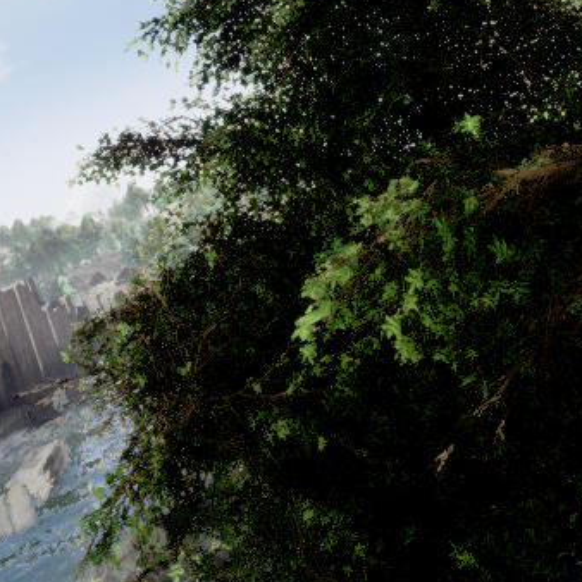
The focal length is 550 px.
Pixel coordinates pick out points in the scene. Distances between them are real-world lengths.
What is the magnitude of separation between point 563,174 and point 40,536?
114 ft

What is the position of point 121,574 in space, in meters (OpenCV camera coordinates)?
(-5.31, 8.49, 17.56)

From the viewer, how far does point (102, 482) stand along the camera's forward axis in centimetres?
3536

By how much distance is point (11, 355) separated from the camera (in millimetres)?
63470

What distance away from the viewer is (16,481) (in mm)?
37607

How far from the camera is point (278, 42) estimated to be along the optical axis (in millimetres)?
4273

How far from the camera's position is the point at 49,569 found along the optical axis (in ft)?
88.4

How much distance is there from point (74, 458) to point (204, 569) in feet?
124

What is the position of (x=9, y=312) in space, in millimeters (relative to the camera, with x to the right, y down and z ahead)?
(-34602, 2315, 64667)

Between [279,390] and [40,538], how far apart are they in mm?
32000

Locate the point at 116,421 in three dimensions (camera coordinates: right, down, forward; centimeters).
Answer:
(-1542, 1092, 4812)

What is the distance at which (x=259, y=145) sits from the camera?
6022 mm

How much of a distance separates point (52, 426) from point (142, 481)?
54558mm

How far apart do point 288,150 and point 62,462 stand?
132ft

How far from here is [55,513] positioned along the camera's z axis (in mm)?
33213

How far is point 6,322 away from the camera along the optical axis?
2484 inches

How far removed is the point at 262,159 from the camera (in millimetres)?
6218
